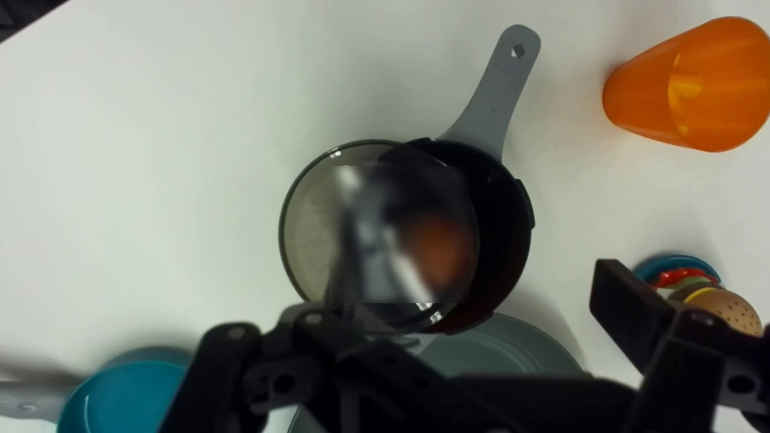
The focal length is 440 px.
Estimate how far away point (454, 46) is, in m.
0.31
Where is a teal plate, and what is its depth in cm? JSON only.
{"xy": [503, 347], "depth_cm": 33.7}
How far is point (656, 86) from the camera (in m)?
0.27
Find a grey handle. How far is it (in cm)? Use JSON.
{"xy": [479, 128], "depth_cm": 25.1}
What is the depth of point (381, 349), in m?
0.10
